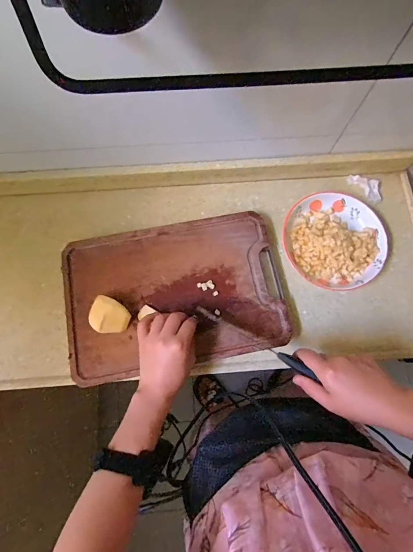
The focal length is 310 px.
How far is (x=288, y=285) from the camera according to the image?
1.782ft

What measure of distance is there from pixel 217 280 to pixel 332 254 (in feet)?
0.653

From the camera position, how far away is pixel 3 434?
529 millimetres

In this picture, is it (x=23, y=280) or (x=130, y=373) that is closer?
(x=130, y=373)

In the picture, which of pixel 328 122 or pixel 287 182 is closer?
pixel 328 122

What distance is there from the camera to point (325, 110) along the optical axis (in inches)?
20.80

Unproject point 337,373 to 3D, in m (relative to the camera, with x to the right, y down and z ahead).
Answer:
(0.159, 0.119, 0.374)

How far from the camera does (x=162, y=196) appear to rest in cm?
58.0

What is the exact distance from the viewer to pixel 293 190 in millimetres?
589

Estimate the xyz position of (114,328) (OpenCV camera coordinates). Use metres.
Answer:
(-0.142, 0.081, 0.477)

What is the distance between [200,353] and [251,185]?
1.065 feet

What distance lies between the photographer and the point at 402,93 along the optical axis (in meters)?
0.811

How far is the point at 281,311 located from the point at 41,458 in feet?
1.670

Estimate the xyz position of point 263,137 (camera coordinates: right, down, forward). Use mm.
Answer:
(109, -265, 588)

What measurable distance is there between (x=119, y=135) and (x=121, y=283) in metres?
0.262

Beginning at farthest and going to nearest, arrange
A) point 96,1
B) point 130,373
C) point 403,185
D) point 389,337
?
point 403,185 → point 389,337 → point 130,373 → point 96,1

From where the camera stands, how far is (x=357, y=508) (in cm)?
26.4

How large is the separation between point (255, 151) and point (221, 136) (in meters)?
0.072

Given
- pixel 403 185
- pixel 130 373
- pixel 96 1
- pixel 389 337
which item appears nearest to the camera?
pixel 96 1

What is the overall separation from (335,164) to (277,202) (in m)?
0.122

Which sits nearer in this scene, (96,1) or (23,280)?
(96,1)

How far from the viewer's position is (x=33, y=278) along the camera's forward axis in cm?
53.6

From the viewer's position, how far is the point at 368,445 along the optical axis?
41.3 cm
